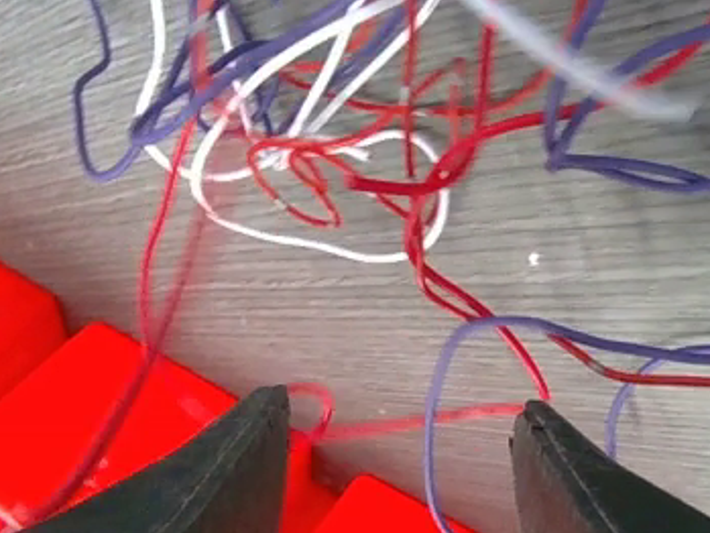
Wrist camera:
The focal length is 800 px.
The distance between the lens and the point at 605,119 is 14.5 cm.
The point at 84,5 appears at a camera distance of 20.4 cm.
A straight line from the point at 267,167 to the point at 25,477 would be 13.8 cm long.
